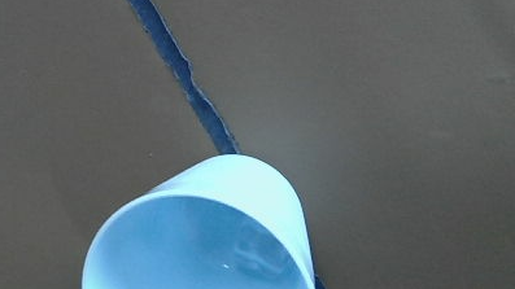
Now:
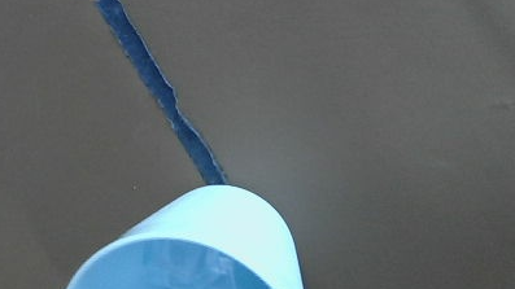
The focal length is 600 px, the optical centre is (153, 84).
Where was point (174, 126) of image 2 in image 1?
[189, 97]
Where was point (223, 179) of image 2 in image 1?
[235, 148]
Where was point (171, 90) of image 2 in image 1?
[187, 63]
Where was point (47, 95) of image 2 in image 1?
[70, 67]
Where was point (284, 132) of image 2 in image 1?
[293, 104]
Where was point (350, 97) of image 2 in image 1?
[356, 71]
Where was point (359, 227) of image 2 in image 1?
[362, 193]
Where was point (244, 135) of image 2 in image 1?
[255, 106]
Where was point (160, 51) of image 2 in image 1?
[177, 26]
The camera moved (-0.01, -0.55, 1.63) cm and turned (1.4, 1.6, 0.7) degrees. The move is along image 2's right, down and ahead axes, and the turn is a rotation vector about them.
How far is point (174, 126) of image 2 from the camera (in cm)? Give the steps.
In image 1: (189, 97)
Lens distortion: small
Without the rotation = (189, 97) rotated by (-1.4, -1.6, -0.7) degrees = (172, 111)
Disparity in y = 111 - 126 = -15 px
Pixels from centre = 111 - 84 = 27 px
Depth = (focal length * move down - pixels from centre * move ahead) / disparity = (600 * (-0.55) - 27 * 1.63) / (-15) = (-330 - 44.01) / (-15) = -374.01 / (-15) = 24.9 cm
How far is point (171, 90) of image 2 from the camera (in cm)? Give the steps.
In image 1: (187, 63)
Lens distortion: small
Without the rotation = (187, 63) rotated by (-1.4, -1.6, -0.7) degrees = (170, 77)
Disparity in y = 77 - 90 = -13 px
Pixels from centre = 77 - 84 = -7 px
Depth = (focal length * move down - pixels from centre * move ahead) / disparity = (600 * (-0.55) - (-7) * 1.63) / (-13) = (-330 - (-11.41)) / (-13) = -318.59 / (-13) = 24.5 cm
